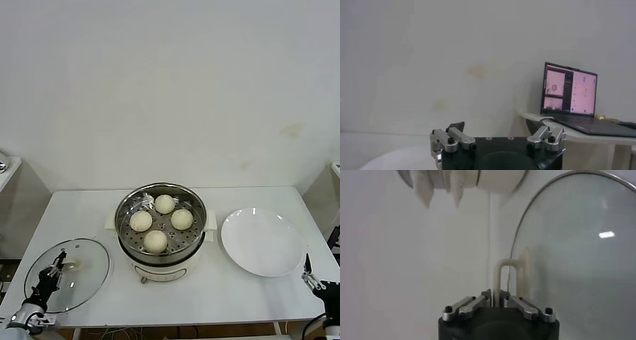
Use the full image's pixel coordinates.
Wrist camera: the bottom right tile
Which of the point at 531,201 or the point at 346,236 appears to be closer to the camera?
the point at 531,201

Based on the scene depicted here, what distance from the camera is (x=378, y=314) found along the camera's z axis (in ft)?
1.80

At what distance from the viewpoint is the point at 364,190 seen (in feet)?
1.84

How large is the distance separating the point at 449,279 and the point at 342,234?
41.5 cm

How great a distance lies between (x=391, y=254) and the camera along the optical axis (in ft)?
1.85

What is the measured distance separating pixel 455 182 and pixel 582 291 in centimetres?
24.1

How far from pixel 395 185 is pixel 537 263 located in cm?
61.5

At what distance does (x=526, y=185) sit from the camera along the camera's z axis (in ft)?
0.90

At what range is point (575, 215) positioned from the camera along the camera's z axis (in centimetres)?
17.0

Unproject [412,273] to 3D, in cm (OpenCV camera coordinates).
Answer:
(-28.8, 6.6, 57.1)

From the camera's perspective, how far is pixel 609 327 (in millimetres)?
132

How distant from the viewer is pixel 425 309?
571mm

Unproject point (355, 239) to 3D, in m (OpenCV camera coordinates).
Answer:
(-0.489, -0.059, 0.550)

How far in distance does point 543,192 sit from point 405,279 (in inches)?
21.67

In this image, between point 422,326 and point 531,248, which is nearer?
point 531,248

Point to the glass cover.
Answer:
[570, 262]

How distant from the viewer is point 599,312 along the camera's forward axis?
0.14 metres

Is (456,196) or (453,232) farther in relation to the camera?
(453,232)
